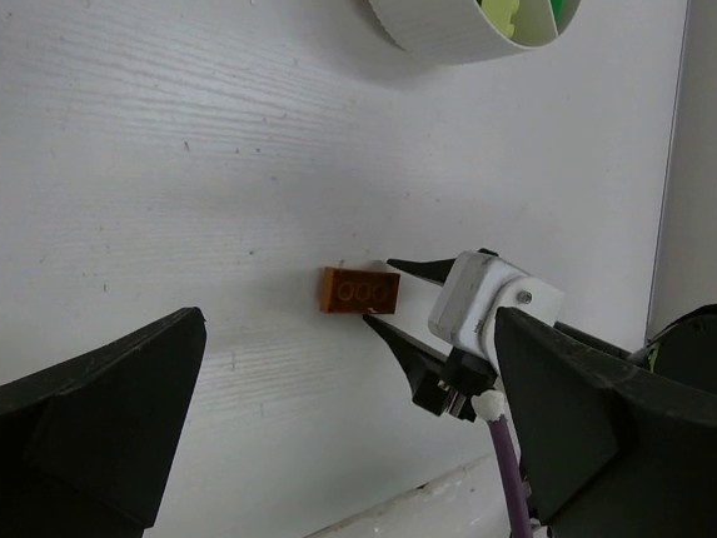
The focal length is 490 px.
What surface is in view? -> It is a white tabletop with a faint grain-like texture.
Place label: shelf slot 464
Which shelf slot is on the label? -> The label says shelf slot 464.
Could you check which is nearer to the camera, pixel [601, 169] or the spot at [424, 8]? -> spot at [424, 8]
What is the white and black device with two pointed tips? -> A robotic gripper
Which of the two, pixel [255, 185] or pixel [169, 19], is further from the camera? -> pixel [255, 185]
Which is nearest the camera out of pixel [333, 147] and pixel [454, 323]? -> pixel [454, 323]
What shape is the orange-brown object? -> A rectangular block
